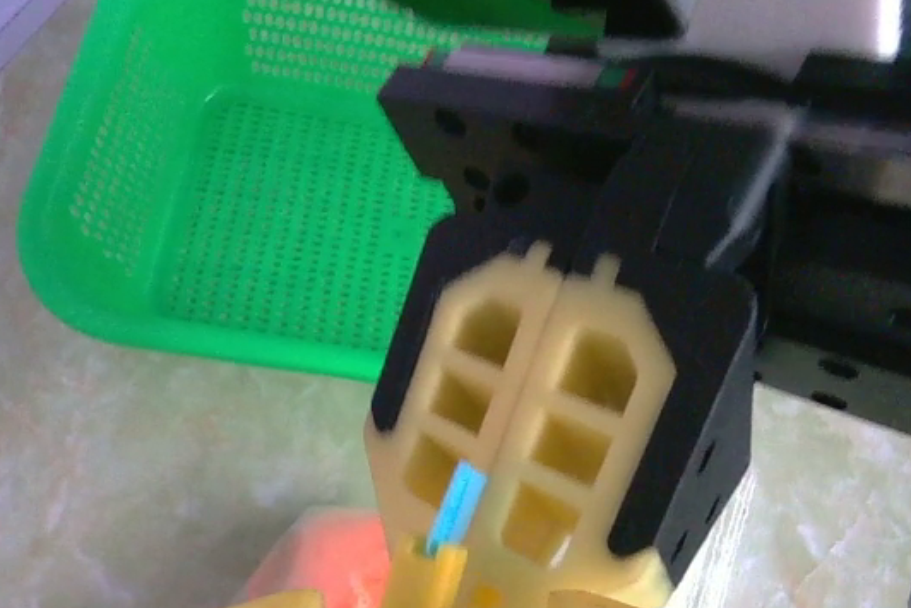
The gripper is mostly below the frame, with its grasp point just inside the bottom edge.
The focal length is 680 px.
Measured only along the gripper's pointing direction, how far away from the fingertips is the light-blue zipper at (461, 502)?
About 0.7 cm.

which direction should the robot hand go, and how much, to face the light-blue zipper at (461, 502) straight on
0.4 cm right; 0.8 cm up.

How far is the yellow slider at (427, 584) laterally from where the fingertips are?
0.1 cm left.

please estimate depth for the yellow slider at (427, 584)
About 9.3 cm.

